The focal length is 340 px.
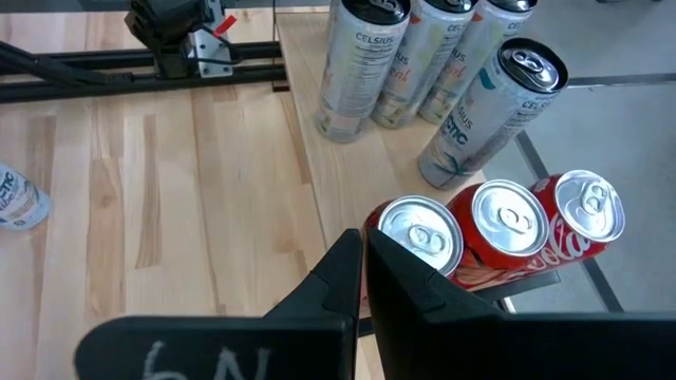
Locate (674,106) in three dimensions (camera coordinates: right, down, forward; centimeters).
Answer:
(205.0, -48.7, 206.0)

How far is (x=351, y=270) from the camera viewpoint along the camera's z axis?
7.6cm

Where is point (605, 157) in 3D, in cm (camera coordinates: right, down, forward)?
(141.7, -15.1, 178.3)

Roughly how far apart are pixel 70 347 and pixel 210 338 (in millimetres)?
467

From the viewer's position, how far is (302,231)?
0.48 metres

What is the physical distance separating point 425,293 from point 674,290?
2.07 meters

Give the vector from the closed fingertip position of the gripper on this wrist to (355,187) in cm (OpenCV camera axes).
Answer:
(0.9, -1.8, 24.5)

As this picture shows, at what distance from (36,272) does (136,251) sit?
0.354 ft

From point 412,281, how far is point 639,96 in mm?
2753

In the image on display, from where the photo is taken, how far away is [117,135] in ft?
1.62

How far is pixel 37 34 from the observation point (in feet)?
1.80

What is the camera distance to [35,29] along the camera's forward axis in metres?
0.55

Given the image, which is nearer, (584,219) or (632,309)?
(584,219)

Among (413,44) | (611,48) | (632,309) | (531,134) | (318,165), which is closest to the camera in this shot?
(413,44)

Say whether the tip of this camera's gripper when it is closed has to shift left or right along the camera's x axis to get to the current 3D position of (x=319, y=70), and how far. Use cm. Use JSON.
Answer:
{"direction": "left", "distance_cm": 3.0}

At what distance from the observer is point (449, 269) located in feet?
0.66

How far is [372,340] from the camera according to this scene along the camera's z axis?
426 mm

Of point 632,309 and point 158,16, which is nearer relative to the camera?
point 158,16

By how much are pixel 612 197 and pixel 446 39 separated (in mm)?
170

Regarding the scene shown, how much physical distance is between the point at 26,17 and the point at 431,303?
2.572 ft

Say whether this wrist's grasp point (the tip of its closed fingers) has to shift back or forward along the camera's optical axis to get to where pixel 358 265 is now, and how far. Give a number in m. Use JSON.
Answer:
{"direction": "back", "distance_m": 0.030}

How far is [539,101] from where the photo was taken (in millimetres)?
239

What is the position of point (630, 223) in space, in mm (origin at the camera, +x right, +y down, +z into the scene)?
(1397, 174, 1611)

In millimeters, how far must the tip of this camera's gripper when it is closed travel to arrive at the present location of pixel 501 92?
193

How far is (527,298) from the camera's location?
53.71 inches

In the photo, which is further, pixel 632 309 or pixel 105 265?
pixel 632 309

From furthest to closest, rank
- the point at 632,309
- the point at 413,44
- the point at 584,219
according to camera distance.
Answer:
the point at 632,309
the point at 413,44
the point at 584,219
